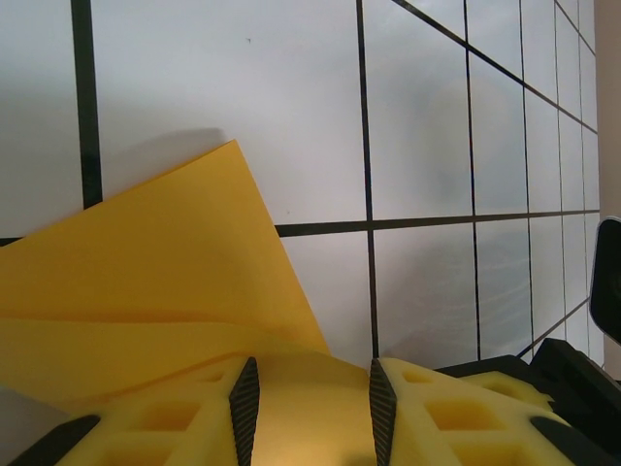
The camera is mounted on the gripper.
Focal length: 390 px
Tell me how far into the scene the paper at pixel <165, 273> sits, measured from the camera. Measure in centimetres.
9.4 cm.
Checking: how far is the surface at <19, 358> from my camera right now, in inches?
Roughly 2.9 in.
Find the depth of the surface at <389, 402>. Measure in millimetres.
73 mm or so.
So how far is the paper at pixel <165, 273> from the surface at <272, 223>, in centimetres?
It comes to 3.6 cm.
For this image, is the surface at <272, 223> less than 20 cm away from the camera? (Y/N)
Y
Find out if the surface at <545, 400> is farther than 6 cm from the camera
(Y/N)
Y
